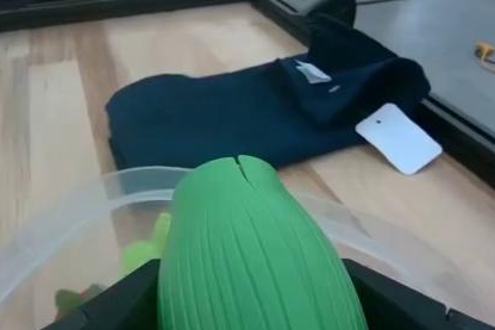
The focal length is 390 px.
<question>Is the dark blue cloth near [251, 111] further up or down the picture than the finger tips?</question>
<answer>up</answer>
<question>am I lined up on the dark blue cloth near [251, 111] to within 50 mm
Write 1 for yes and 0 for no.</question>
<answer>1</answer>
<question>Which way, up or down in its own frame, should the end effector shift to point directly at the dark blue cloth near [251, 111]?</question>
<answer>up</answer>
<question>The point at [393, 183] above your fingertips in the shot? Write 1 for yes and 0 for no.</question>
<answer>1</answer>
